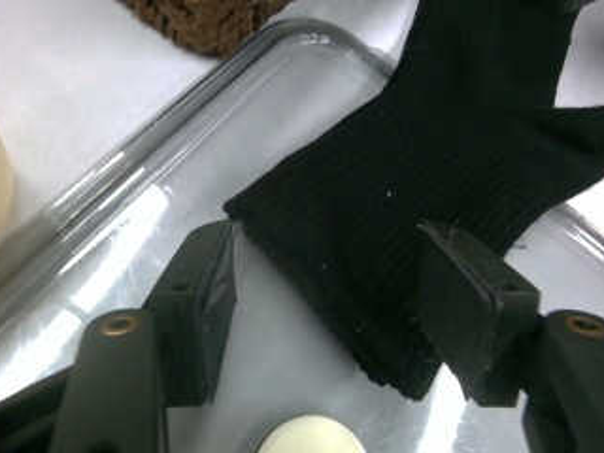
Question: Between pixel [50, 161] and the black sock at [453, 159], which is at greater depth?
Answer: the black sock at [453, 159]

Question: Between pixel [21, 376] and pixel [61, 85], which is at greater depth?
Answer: pixel [61, 85]

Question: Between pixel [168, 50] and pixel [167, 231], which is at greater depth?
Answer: pixel [168, 50]

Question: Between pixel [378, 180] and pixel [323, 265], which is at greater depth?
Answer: pixel [378, 180]

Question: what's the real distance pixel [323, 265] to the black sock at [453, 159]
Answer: 0.078 m

